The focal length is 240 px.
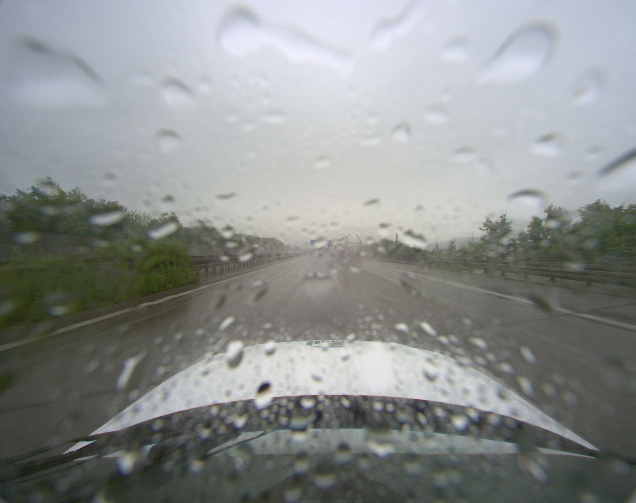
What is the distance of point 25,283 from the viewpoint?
18.6 ft

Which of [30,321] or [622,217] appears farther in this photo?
[622,217]

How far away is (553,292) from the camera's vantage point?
8.05 metres

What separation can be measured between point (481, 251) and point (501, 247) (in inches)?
294

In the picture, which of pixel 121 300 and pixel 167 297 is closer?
pixel 121 300

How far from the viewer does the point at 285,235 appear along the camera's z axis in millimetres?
60273

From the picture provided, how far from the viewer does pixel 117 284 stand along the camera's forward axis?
767cm

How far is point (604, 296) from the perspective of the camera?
23.8 ft

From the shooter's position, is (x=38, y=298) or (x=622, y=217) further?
(x=622, y=217)

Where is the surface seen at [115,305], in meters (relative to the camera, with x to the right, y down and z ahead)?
(-6.23, 1.63, 7.18)

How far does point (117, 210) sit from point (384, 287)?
3919cm

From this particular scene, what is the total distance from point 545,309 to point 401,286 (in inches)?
190

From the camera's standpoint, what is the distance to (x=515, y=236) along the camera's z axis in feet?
72.7

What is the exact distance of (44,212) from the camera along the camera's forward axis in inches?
983

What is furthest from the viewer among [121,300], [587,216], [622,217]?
[587,216]

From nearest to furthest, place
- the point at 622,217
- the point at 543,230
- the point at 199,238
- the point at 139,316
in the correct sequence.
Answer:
the point at 139,316
the point at 622,217
the point at 543,230
the point at 199,238

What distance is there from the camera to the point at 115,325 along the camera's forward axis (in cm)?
738

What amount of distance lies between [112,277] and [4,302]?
2.86 m

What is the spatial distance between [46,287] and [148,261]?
4472 millimetres

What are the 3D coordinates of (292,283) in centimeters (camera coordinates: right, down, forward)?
(-762, 833, 6004)

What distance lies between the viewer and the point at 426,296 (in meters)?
7.77

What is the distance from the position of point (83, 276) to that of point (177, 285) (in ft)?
11.7

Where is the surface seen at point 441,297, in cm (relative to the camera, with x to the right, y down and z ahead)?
(382, 149, 766)
